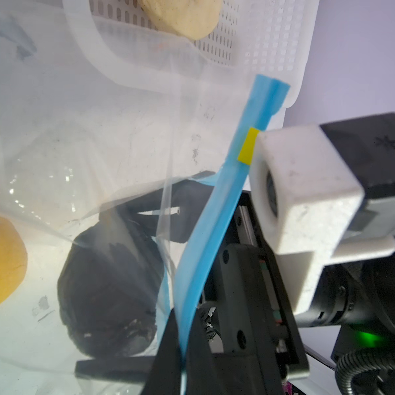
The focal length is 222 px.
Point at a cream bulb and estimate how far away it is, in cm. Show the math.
Position in the image: (183, 16)
Opposite edges: (150, 20), (218, 20)
Size in the image = 218 - 150 = 68 px
Actual size ≈ 7.1 cm
Distance from the camera = focal length * actual size / size in the image = 222 * 7.1 / 68 = 23.2 cm
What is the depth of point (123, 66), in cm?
14.2
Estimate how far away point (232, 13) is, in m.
0.338
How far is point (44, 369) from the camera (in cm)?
26.8
